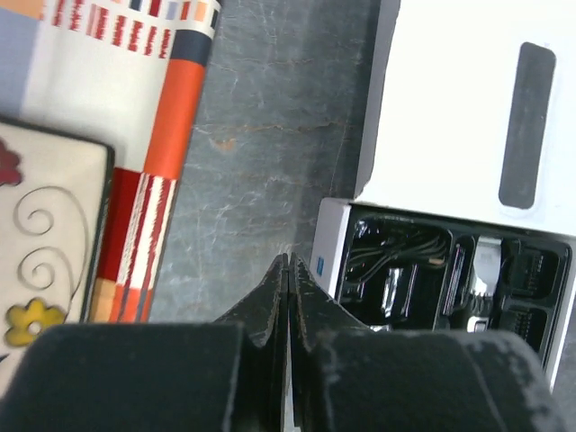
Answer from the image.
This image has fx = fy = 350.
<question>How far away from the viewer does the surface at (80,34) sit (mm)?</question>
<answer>The surface at (80,34) sits about 263 millimeters away.</answer>
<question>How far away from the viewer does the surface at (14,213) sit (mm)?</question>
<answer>The surface at (14,213) sits about 260 millimeters away.</answer>
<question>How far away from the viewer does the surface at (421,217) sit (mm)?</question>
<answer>The surface at (421,217) sits about 310 millimeters away.</answer>
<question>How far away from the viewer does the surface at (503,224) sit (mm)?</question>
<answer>The surface at (503,224) sits about 329 millimeters away.</answer>
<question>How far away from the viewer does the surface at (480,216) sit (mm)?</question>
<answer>The surface at (480,216) sits about 315 millimeters away.</answer>
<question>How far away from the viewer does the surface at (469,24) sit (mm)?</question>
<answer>The surface at (469,24) sits about 301 millimeters away.</answer>
